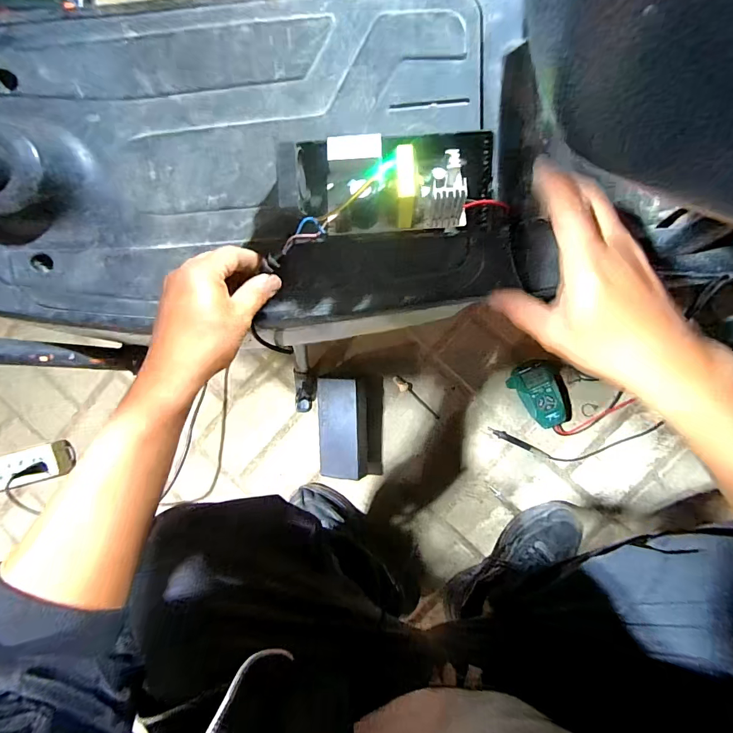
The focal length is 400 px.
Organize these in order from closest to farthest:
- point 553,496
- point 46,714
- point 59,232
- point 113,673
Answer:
point 46,714 < point 113,673 < point 59,232 < point 553,496

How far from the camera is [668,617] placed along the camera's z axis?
338 mm

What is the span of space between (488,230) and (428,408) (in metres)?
0.39

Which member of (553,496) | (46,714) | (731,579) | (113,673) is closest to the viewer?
(46,714)

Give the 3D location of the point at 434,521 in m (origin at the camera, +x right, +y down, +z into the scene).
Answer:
(0.119, 0.272, 0.697)

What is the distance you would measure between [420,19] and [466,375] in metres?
0.48

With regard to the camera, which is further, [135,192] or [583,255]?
[135,192]

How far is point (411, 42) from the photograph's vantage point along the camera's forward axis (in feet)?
1.07

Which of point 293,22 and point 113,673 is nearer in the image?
point 113,673

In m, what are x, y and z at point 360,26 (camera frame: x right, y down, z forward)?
(-0.005, -0.280, 0.329)

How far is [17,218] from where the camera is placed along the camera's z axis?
1.151 ft

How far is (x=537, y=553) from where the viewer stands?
2.049 ft

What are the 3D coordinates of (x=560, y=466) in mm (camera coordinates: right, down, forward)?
(339, 175, 695)

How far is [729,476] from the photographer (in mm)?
241

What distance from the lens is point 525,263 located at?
1.142ft

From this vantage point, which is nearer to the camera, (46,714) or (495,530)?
(46,714)

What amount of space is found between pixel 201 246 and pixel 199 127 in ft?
0.34

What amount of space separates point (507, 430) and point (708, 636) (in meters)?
0.38

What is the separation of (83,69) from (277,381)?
0.46m

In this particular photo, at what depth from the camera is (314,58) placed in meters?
0.34

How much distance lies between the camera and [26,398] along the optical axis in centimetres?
75.3

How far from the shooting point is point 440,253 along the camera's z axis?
0.36 meters

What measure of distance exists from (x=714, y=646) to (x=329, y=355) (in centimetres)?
56.3
